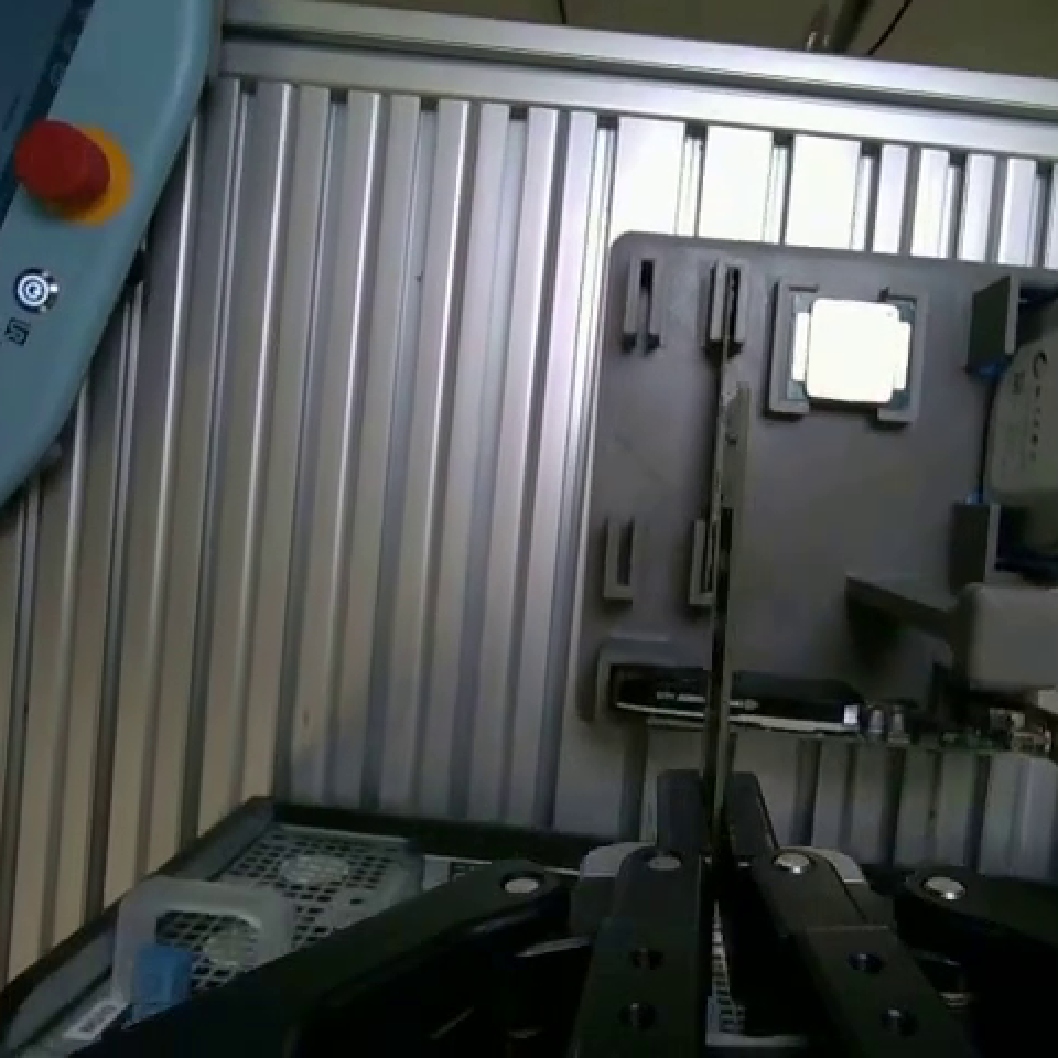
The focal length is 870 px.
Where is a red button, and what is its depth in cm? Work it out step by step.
Position in the image: (62, 166)
Endpoints: (34, 194), (90, 137)
Size in pixels = √((90 − 34)² + (194 − 137)²) = 80 px
True size ≈ 3.0 cm
Depth = focal length × true size / size in pixels = 870 × 3.0 / 80 = 32.6 cm
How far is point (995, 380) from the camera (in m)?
0.375
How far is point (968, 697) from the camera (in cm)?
36.0
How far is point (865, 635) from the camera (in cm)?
38.5
